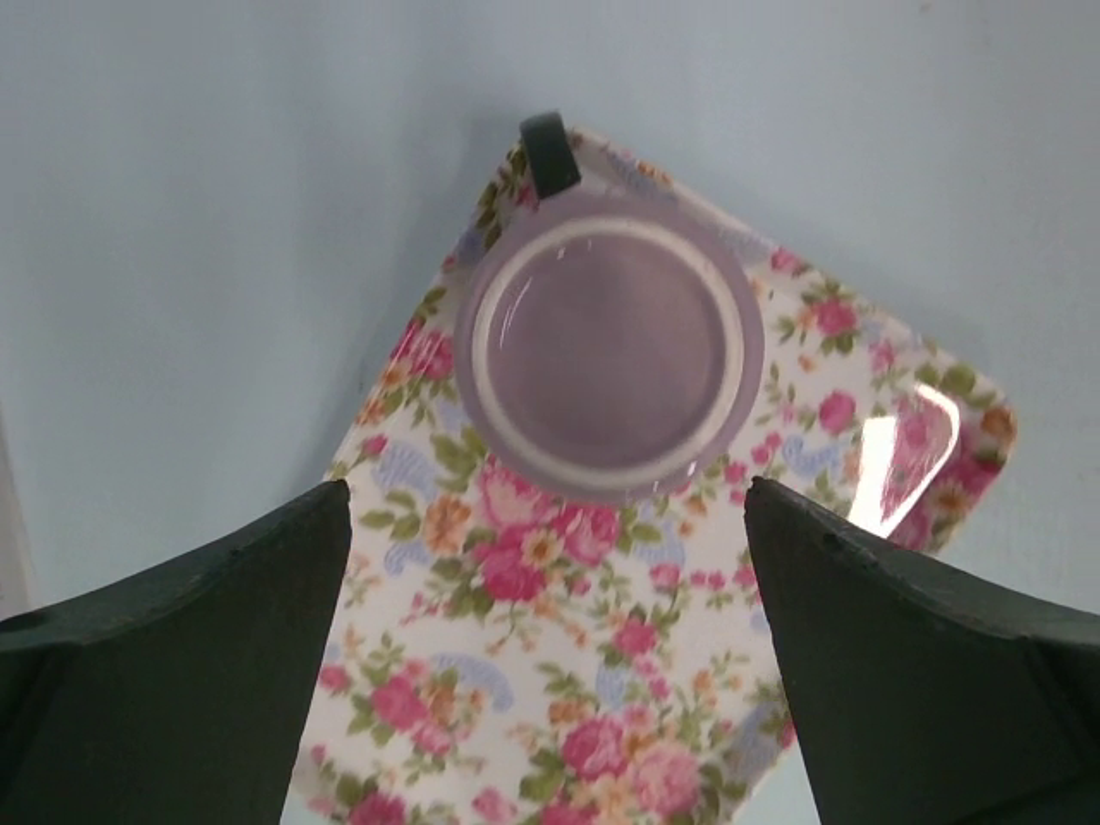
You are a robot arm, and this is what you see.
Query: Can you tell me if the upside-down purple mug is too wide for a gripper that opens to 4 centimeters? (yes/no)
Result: yes
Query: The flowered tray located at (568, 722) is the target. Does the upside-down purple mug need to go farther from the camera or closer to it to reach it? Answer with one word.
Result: farther
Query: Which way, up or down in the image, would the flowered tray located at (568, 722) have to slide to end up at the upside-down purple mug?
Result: up
